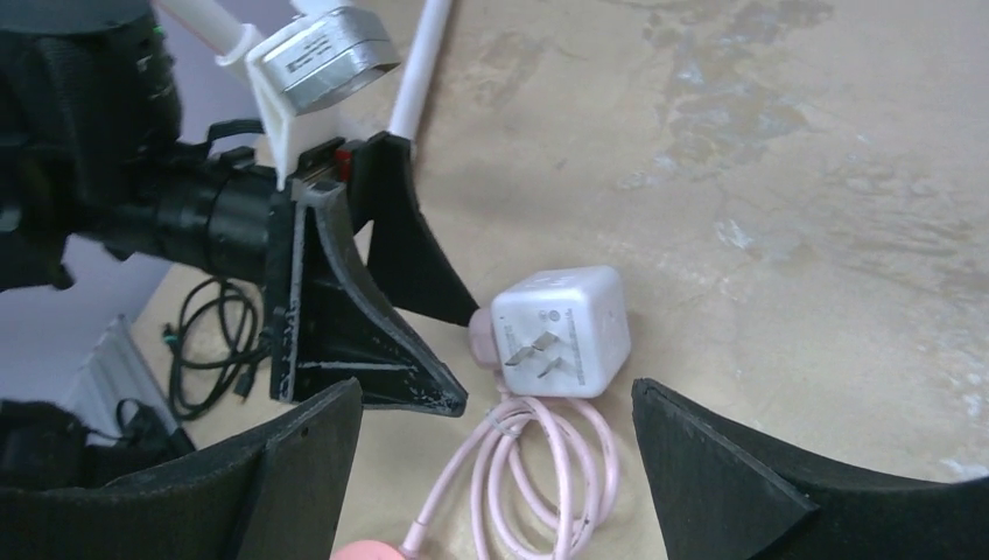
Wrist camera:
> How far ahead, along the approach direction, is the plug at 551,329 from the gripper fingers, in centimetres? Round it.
7cm
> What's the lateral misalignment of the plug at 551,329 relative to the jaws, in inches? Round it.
1in to the right
